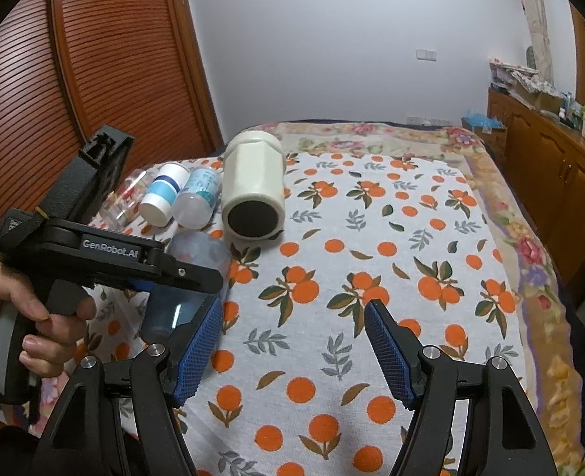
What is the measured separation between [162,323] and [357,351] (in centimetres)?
15.1

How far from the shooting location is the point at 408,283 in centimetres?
21.5

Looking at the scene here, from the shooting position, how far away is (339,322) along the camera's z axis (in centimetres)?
20.0

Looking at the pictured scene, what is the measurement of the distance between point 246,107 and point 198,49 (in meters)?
0.795

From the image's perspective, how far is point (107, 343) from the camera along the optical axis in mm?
201

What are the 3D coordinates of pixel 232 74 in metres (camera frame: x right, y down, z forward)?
(-0.560, -1.521, 1.930)

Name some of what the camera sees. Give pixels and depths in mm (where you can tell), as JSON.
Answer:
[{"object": "wooden cabinet", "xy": [565, 176]}, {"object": "blue cup", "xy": [171, 310], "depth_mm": 170}]

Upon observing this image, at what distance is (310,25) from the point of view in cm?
147.7

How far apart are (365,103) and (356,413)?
220.8 centimetres

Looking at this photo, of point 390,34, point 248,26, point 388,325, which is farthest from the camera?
point 248,26

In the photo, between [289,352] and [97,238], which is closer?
[97,238]

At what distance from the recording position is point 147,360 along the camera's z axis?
0.222ft

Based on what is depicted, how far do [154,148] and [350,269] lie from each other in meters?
1.110

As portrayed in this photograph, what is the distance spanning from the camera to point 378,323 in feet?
0.319

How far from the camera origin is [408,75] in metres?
1.569

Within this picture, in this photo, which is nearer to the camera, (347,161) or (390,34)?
(347,161)

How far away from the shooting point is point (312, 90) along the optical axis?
6.243 ft

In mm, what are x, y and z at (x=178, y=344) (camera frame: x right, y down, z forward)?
(-42, 39, 80)
